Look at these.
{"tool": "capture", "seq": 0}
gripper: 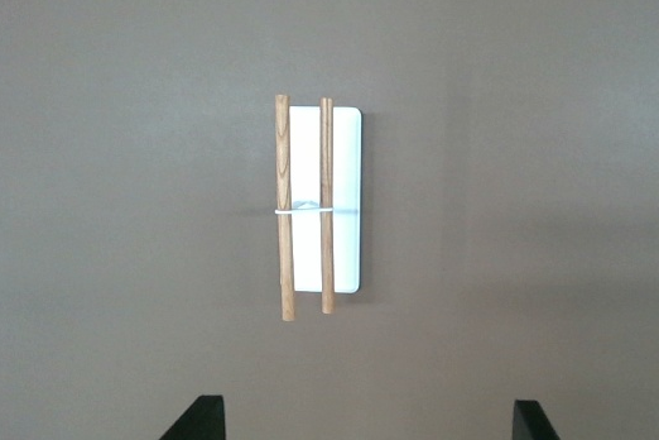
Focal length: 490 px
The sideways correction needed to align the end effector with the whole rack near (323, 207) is 0.077 m to the left.
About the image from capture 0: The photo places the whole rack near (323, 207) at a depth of 0.554 m.
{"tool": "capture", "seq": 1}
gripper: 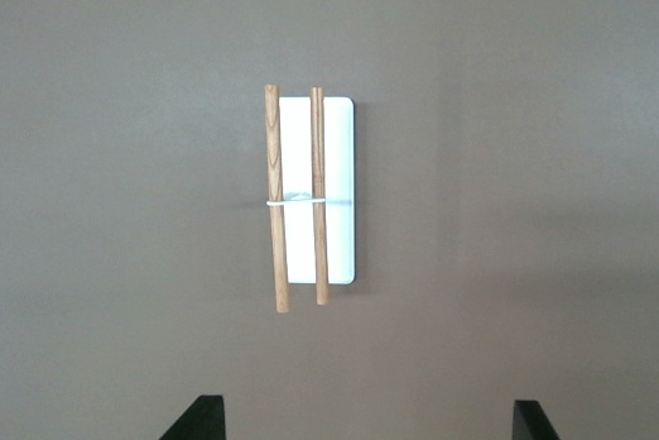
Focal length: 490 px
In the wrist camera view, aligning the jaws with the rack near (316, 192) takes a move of 0.085 m to the left and 0.084 m up.
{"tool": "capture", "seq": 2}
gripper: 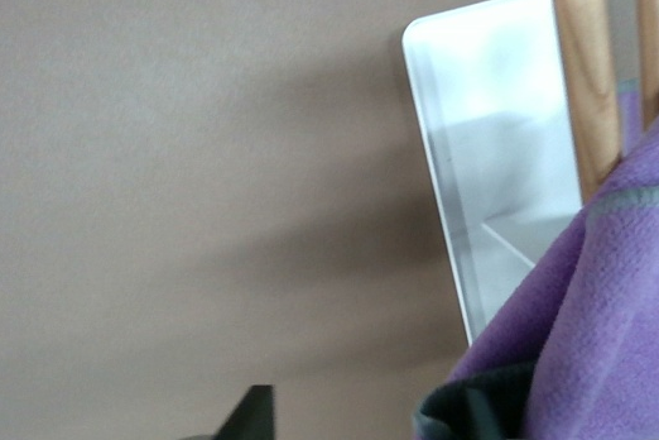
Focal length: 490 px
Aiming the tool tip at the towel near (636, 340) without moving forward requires 0.087 m to the right and 0.031 m up.
